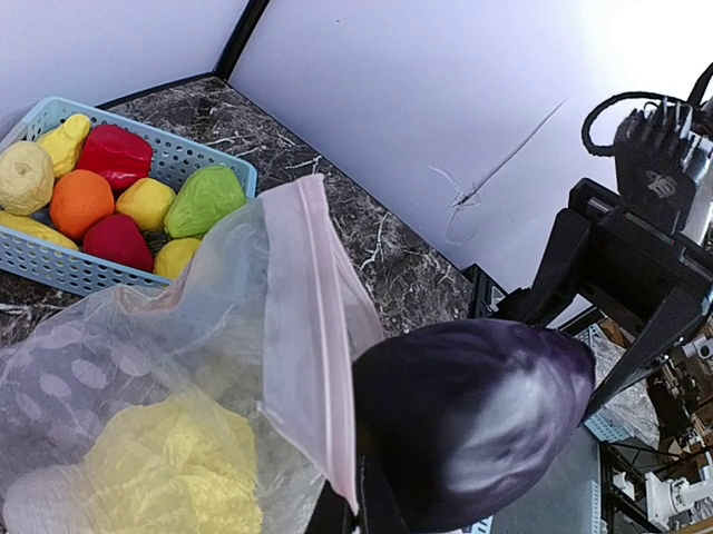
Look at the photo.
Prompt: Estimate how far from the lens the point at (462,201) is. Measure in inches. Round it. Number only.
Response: 30

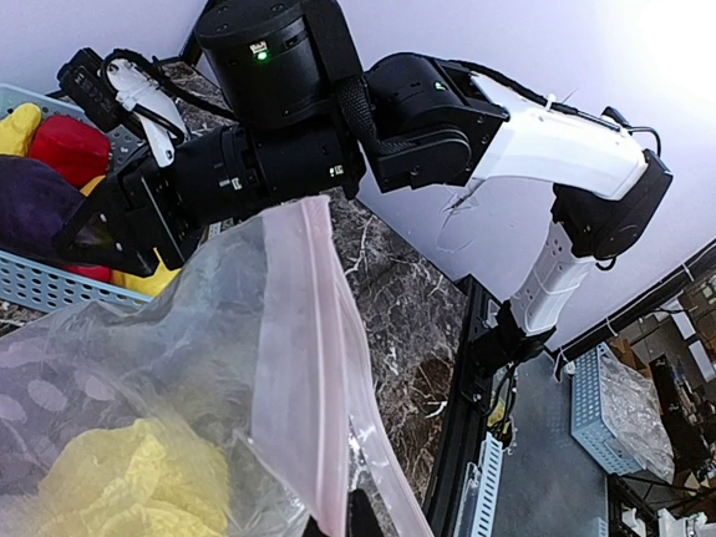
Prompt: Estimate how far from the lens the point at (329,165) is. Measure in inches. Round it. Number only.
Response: 9

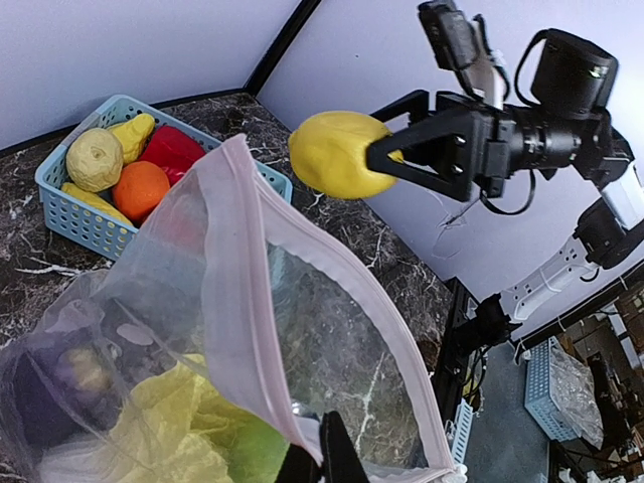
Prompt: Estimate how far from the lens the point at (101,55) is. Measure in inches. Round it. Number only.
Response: 15

